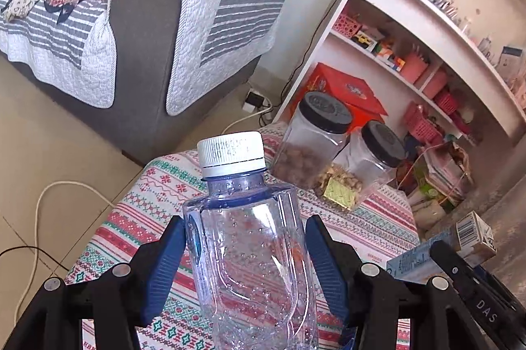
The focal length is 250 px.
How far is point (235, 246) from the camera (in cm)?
10.0
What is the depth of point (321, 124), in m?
0.366
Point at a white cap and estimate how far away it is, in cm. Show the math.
Position in the image: (236, 153)
Edge pixels: (199, 159), (263, 149)
Size in the image = sqrt((263 - 199)^2 + (159 - 149)^2) = 65 px
Actual size ≈ 2.9 cm
Depth = focal length * actual size / size in the image = 250 * 2.9 / 65 = 11.2 cm
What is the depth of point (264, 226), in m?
0.101
